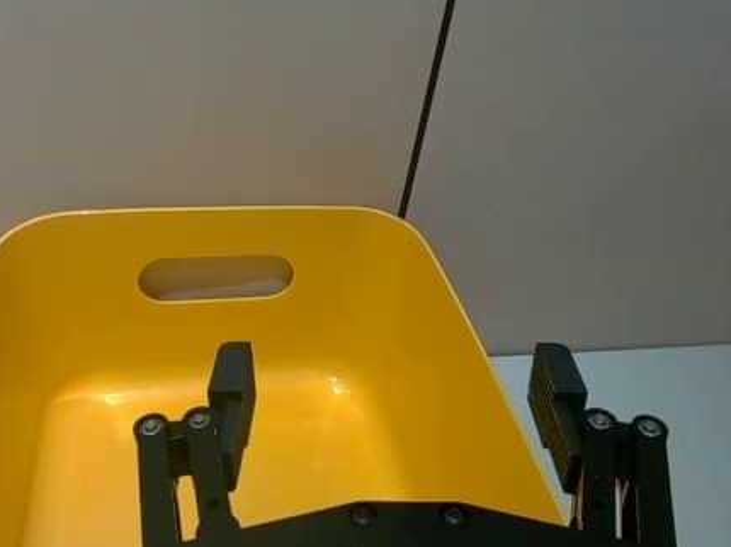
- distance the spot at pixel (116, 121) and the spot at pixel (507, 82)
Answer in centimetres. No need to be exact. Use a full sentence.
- The distance separating the spot at pixel (116, 121) and the spot at pixel (507, 82) is roughly 18 centimetres.
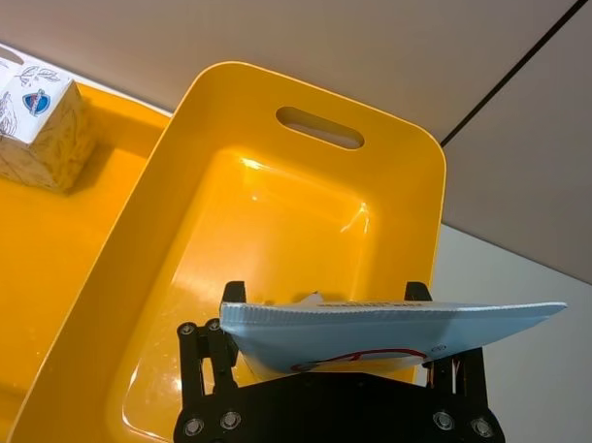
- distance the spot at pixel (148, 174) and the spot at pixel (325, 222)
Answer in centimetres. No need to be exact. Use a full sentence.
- The distance separating the spot at pixel (148, 174) and the spot at pixel (325, 222) is roughly 19 centimetres.
